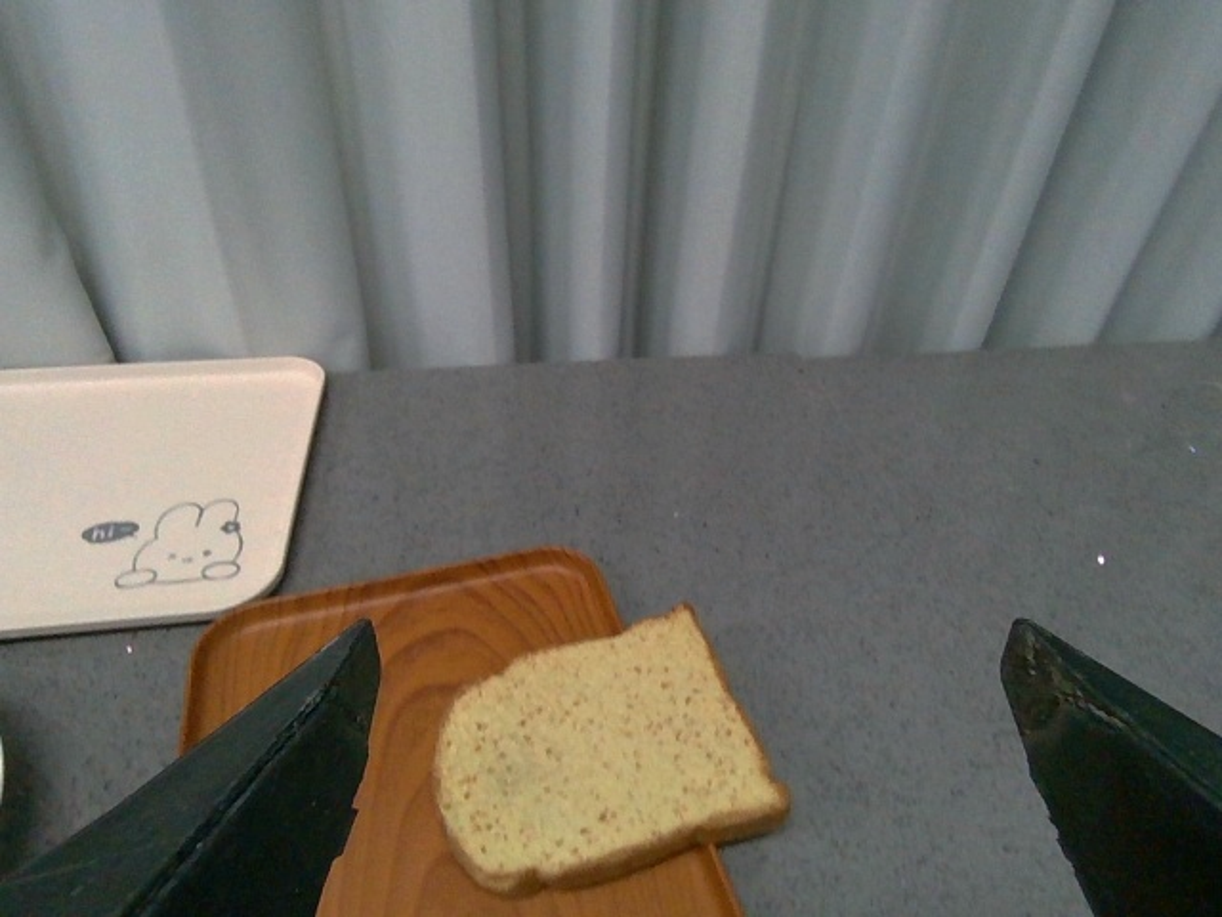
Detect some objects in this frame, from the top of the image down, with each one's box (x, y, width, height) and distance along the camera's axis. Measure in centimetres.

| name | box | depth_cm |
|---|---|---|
| white cutting board | [0, 357, 325, 279] | 49.9 |
| brown tray | [181, 548, 562, 369] | 42.0 |
| bread slice | [433, 606, 356, 288] | 33.6 |

